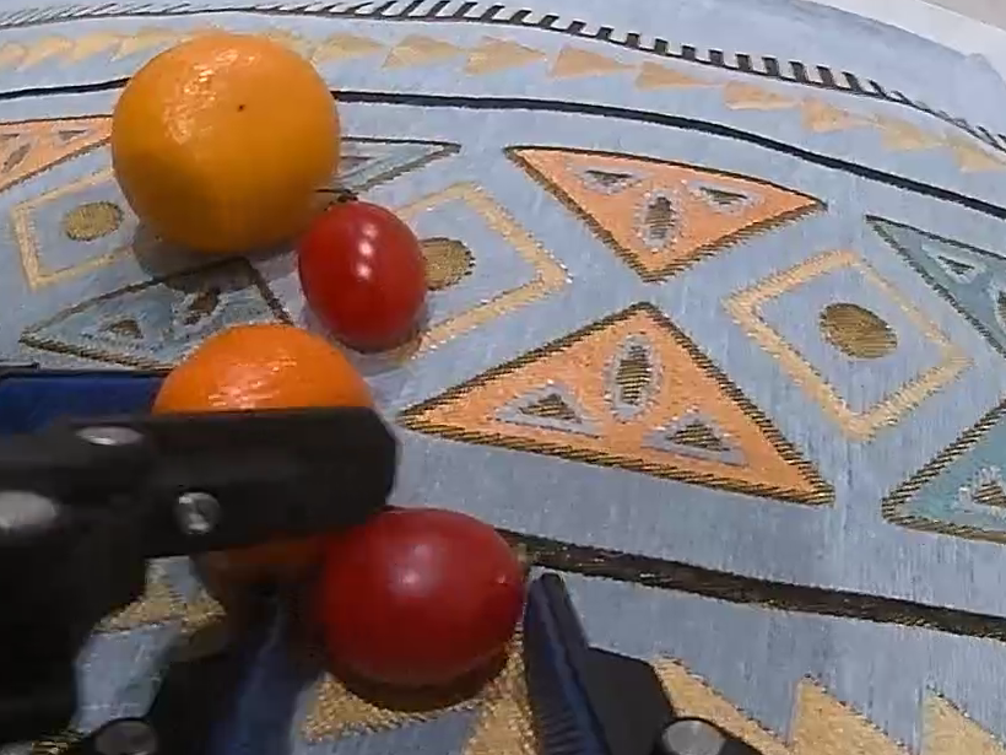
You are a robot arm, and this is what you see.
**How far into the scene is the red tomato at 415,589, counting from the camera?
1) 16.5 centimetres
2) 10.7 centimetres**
2) 10.7 centimetres

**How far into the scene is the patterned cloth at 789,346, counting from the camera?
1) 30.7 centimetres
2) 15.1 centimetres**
2) 15.1 centimetres

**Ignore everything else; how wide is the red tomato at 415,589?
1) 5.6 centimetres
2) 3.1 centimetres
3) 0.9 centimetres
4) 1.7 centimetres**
2) 3.1 centimetres

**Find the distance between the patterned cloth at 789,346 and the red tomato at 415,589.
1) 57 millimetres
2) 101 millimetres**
2) 101 millimetres

